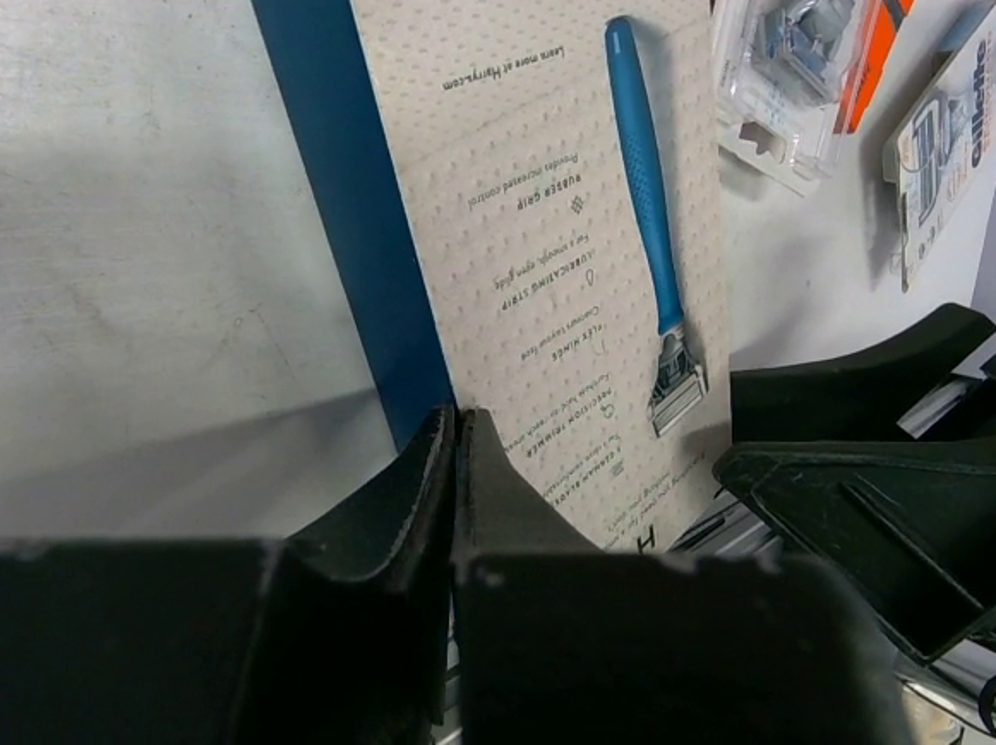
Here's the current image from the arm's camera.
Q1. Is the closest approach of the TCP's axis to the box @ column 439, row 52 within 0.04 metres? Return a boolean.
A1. false

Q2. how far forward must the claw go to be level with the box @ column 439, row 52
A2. The axial distance from the jaws to the box @ column 439, row 52 is 0.038 metres.

